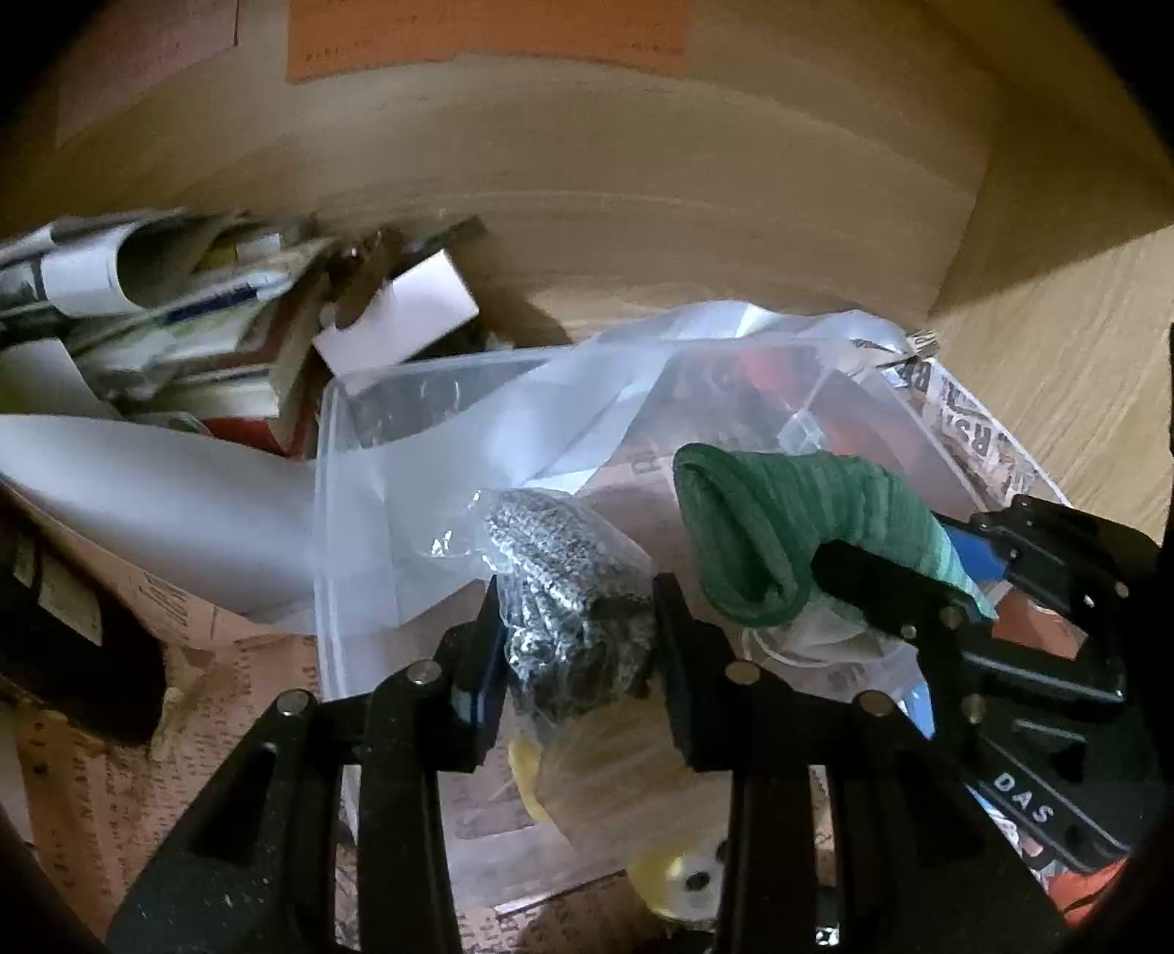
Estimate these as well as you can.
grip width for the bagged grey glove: 4 cm
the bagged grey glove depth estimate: 9 cm
